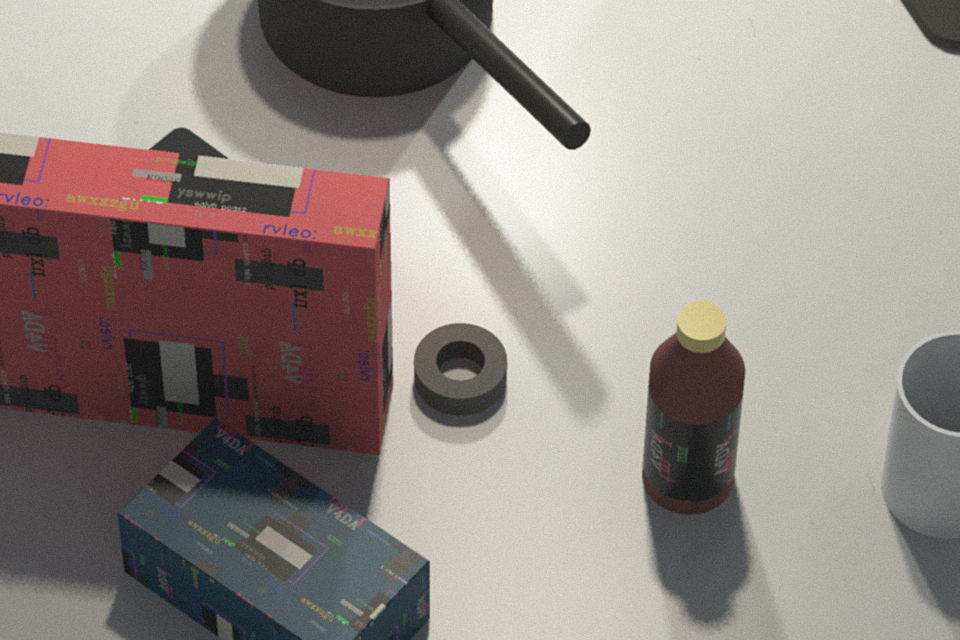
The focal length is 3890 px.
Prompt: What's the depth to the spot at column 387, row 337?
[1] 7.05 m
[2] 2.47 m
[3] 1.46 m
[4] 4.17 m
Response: [2]

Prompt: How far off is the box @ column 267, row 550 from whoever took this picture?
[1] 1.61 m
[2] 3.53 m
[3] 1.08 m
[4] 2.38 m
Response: [4]

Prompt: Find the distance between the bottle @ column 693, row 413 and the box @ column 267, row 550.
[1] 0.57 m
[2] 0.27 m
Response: [2]

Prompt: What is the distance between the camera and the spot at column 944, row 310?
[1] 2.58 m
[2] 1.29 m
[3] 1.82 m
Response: [1]

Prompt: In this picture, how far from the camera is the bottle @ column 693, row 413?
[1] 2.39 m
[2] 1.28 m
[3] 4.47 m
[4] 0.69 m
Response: [1]

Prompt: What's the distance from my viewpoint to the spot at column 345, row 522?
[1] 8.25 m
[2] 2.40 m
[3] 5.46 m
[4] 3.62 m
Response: [2]

